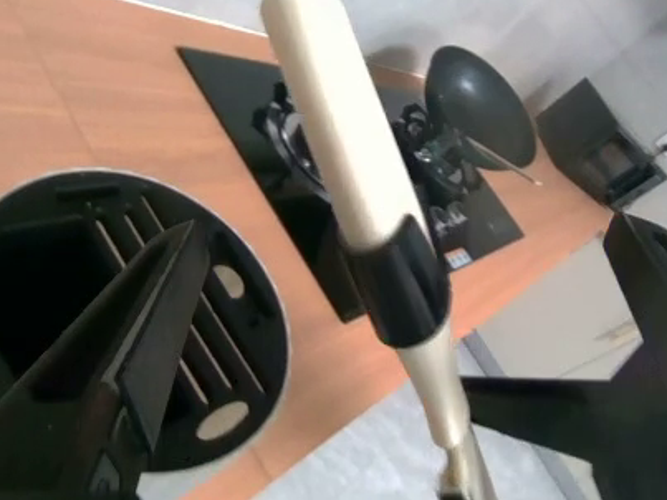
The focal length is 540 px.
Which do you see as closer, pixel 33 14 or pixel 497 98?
pixel 33 14

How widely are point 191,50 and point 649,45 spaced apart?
60.79 inches

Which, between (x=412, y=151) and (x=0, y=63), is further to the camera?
(x=412, y=151)

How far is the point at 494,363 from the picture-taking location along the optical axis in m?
2.046

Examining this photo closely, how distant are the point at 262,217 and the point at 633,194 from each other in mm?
1380

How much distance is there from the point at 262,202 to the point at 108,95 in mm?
186

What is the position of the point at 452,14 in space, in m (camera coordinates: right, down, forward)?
(0.217, -0.428, 0.962)

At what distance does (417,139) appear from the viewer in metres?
0.830

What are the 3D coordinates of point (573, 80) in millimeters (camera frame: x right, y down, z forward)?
(729, -516, 1582)

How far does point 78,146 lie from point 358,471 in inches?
51.78

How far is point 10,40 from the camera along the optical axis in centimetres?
51.3

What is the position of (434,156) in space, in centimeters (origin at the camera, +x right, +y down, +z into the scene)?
(15.6, -14.4, 81.6)

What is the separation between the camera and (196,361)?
232 mm

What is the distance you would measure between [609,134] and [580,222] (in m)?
0.257

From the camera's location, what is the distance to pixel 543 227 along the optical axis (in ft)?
3.805

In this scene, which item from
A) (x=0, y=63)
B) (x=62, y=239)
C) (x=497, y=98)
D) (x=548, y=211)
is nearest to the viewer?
(x=62, y=239)

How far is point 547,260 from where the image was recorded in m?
1.070

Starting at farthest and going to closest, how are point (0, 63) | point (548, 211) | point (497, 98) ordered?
1. point (548, 211)
2. point (497, 98)
3. point (0, 63)

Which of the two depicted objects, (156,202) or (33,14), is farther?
(33,14)

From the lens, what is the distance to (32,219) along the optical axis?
0.714 feet

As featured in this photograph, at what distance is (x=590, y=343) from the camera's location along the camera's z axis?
6.078 ft

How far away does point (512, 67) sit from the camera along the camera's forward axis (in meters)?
1.290

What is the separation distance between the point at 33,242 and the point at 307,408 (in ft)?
1.093
